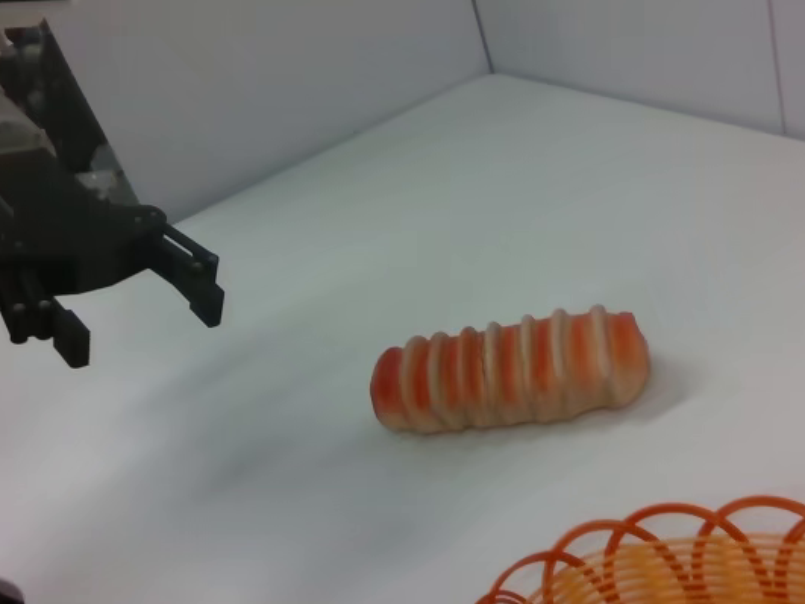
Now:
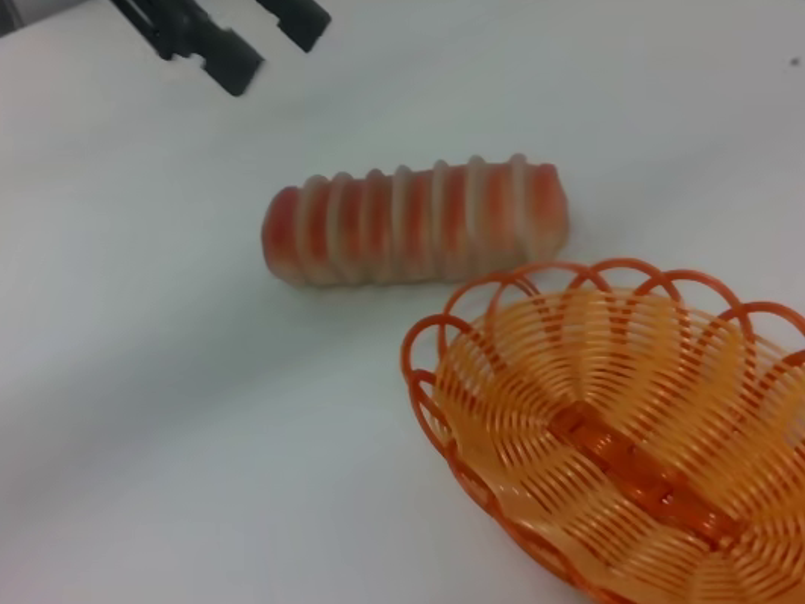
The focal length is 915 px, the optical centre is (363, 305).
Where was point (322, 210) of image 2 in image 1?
[422, 366]
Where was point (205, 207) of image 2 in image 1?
[317, 373]
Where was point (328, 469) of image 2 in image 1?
[443, 600]
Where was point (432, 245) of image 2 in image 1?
[525, 390]
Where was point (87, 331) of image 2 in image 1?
[218, 488]
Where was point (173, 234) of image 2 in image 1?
[290, 398]
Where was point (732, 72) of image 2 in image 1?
[794, 222]
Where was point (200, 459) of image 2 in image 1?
[325, 596]
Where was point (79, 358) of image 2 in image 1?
[212, 513]
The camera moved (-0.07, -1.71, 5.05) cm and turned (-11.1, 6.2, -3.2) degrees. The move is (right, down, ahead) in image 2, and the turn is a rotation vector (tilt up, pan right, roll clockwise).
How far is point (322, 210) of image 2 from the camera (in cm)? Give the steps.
Same point in image 1: (422, 366)
Lens distortion: small
Without the rotation = (422, 366) rotated by (11.1, -6.2, 3.2) degrees = (324, 188)
Shift in y = 188 - 210 = -22 px
Pixels from centre = 188 - 305 = -117 px
Depth = (focal length · move down - pixels from centre · move ahead) / shift = (915 · (-1.71) - (-117) · 5.05) / (-22) = (-1564.65 - (-590.85)) / (-22) = -973.8 / (-22) = 44.3 cm
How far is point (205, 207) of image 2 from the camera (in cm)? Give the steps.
Same point in image 1: (317, 373)
Lens distortion: small
Without the rotation = (317, 373) rotated by (11.1, -6.2, 3.2) degrees = (217, 189)
Shift in y = 189 - 207 = -18 px
Pixels from centre = 189 - 305 = -116 px
Depth = (focal length · move down - pixels from centre · move ahead) / shift = (915 · (-1.71) - (-116) · 5.05) / (-18) = (-1564.65 - (-585.8)) / (-18) = -978.85 / (-18) = 54.4 cm
